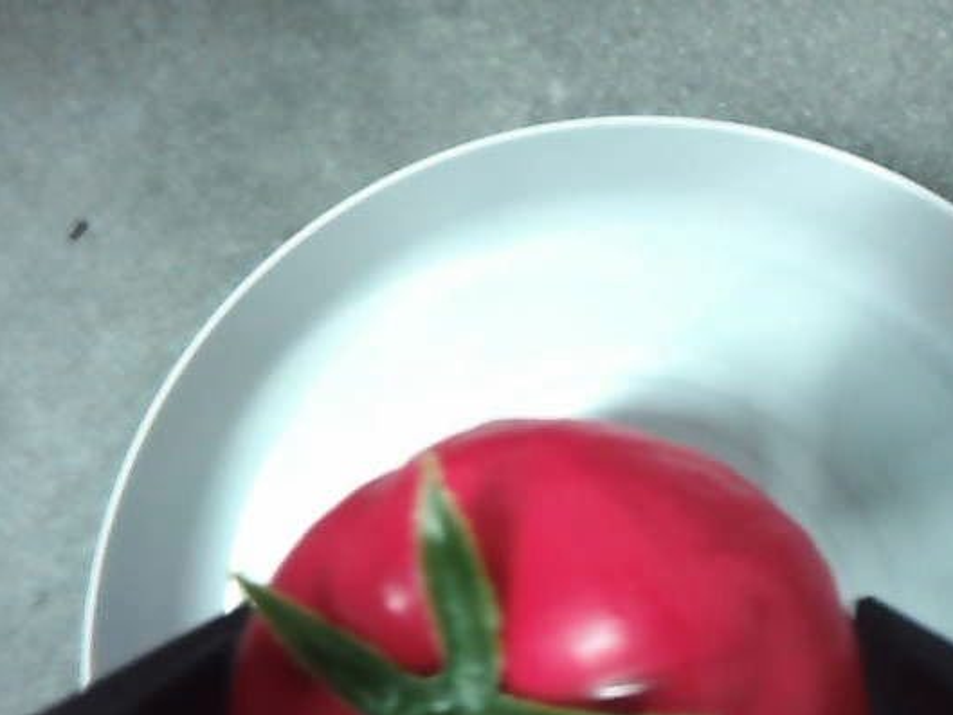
In the photo, does the white plate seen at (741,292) appear to the left of the hand?
A: No
B: Yes
Answer: A: No
In the camera on the hand, the tomato is how much up or down from the gripper center line?
A: 0.028 m down
B: 0.028 m up
Answer: B: 0.028 m up
What lateral offset do the fingertips have to make up to be aligned with the tomato? (Unit: metres)
Answer: 0.009 m to the right
How far does the hand need to go straight ahead to be even with the white plate?
A: 0.019 m
B: 0.009 m
C: 0.041 m
Answer: C: 0.041 m
Which vertical way does the arm shift, in its camera's picture, to aim straight at the white plate?
A: up
B: down
Answer: A: up
